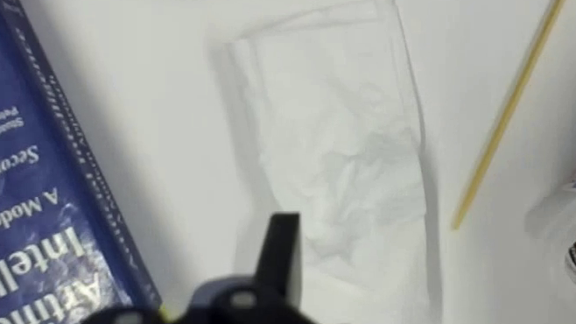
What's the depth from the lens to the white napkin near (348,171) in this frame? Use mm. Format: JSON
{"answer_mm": 384}
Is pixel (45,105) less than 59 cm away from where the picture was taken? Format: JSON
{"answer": true}
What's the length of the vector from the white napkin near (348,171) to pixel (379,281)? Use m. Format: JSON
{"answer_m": 0.070}
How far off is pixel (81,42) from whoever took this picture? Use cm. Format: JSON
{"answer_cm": 38.0}
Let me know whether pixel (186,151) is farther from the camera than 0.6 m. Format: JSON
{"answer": false}
